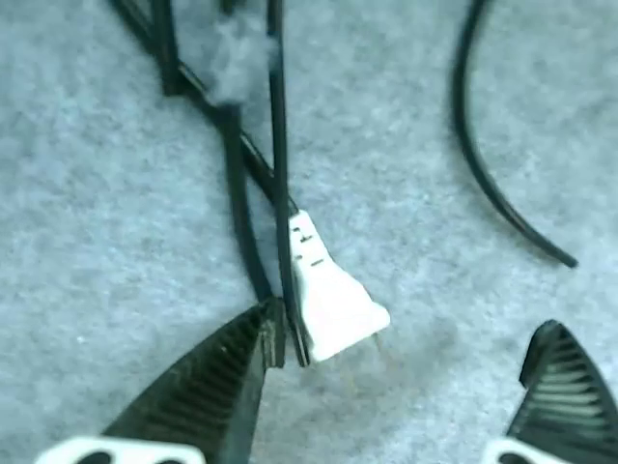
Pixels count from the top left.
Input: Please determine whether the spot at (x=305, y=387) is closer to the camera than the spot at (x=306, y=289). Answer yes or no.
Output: No
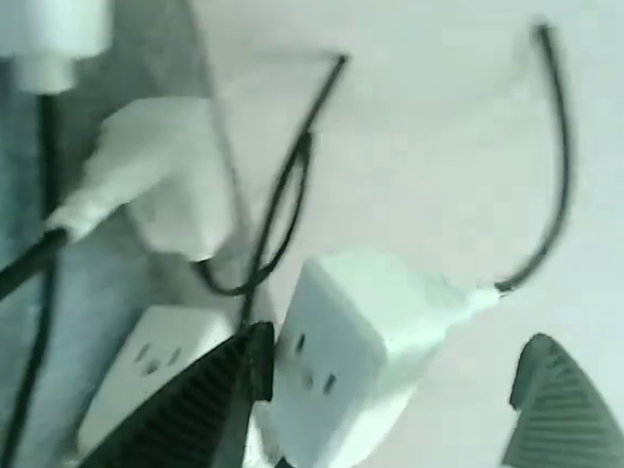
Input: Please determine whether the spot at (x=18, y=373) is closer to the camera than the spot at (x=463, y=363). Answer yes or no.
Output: Yes
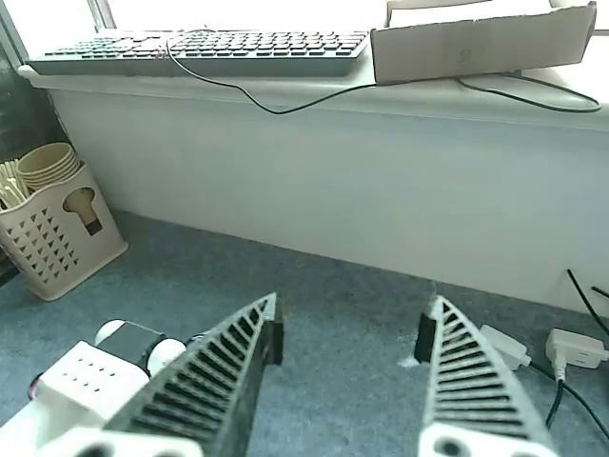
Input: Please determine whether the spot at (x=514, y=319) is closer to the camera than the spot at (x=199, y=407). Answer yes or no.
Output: No
